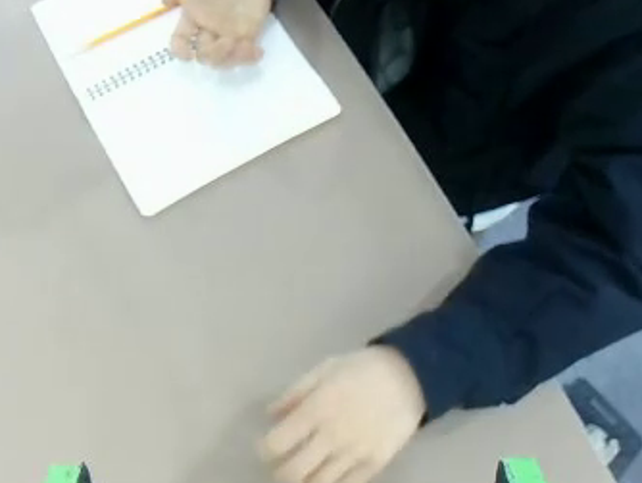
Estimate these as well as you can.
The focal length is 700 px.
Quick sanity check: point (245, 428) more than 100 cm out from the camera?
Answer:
nope
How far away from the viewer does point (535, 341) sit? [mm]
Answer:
523
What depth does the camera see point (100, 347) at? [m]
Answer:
0.575
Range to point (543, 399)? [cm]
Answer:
58.8
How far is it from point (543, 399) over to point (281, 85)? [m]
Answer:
0.380
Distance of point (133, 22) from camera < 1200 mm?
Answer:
yep
